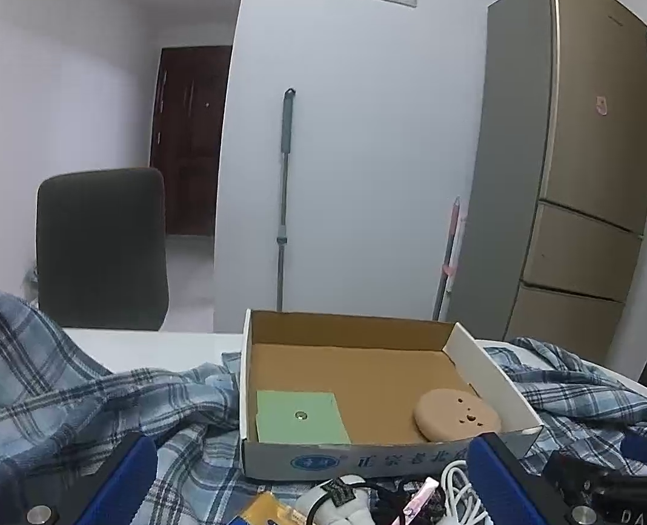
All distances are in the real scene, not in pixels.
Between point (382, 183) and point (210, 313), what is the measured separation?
4.614ft

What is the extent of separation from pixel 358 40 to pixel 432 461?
137.1 centimetres

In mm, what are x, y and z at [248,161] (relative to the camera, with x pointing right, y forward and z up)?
(-262, 1285, 369)

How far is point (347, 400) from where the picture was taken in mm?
310

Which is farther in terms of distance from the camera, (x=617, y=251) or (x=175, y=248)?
(x=175, y=248)

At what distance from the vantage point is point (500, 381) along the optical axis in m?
0.31

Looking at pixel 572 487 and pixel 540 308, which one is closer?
pixel 572 487

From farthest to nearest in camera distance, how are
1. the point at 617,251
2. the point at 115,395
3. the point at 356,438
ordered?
the point at 617,251, the point at 356,438, the point at 115,395

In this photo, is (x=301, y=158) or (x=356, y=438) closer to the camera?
(x=356, y=438)

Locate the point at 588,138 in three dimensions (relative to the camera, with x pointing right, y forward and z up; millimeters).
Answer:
(764, 845, 402)

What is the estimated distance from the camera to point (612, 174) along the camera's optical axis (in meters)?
0.88

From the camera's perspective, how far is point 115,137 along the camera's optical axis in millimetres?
2773

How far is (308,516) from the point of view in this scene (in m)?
0.17

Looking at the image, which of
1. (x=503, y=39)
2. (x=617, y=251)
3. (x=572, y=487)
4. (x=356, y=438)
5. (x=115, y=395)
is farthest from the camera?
(x=503, y=39)

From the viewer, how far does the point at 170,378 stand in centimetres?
25.3

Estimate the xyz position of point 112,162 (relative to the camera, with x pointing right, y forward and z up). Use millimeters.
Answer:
(-1800, 2804, 947)

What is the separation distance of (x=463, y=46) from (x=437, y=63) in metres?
0.15

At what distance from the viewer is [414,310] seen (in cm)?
150.1

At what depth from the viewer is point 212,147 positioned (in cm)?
365.4

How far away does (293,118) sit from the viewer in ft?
4.14

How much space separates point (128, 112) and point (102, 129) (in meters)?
0.53

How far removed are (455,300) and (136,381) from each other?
137.2 cm

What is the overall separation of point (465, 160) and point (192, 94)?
3.20 meters
